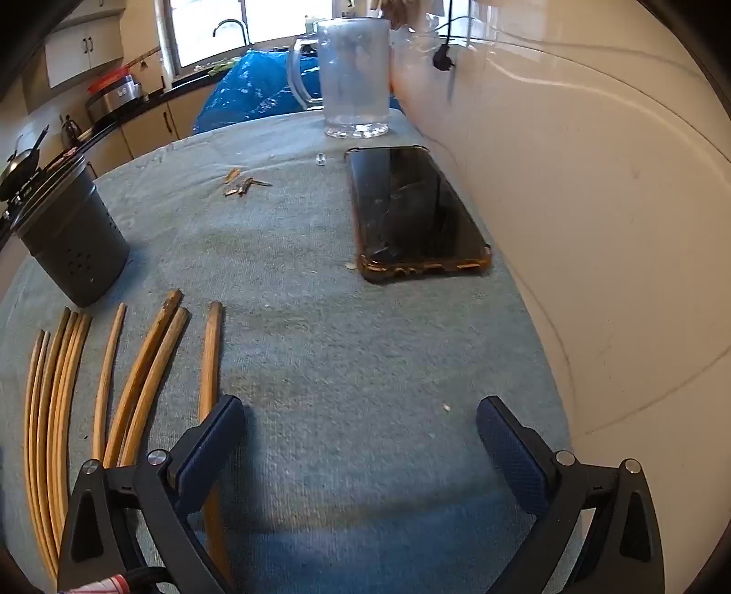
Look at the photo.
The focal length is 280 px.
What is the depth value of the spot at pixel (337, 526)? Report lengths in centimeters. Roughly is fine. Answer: I'd say 8 cm.
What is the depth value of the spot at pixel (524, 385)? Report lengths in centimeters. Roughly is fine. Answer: I'd say 12 cm.
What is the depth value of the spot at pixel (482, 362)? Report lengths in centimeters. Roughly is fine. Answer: I'd say 13 cm.
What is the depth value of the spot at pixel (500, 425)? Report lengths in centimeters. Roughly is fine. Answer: I'd say 9 cm.
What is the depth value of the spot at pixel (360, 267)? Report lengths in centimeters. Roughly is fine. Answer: I'd say 16 cm.
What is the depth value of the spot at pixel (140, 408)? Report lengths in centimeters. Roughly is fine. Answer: I'd say 10 cm.
